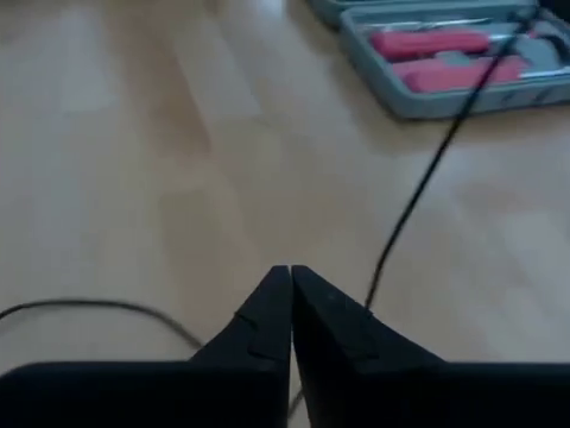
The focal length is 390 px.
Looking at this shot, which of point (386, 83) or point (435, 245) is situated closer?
point (435, 245)

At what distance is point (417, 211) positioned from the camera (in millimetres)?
232

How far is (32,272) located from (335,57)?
0.892ft

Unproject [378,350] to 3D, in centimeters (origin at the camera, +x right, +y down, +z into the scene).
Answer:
(1.4, 2.1, 6.2)

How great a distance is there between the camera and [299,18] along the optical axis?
0.357m

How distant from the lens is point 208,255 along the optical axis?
0.641ft

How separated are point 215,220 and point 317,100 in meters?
0.131

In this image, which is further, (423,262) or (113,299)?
(423,262)

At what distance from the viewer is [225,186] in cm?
22.5

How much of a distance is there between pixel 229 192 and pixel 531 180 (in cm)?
19.6

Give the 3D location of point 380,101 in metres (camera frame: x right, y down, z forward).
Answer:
(0.070, -0.084, 0.293)

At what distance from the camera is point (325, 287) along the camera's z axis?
0.293 ft

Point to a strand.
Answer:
(411, 209)

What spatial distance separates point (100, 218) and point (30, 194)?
1.77 inches

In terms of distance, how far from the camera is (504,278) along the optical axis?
211 millimetres

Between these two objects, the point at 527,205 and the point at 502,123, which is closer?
the point at 527,205

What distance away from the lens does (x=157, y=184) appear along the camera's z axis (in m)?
0.219

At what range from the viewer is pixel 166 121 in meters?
0.252
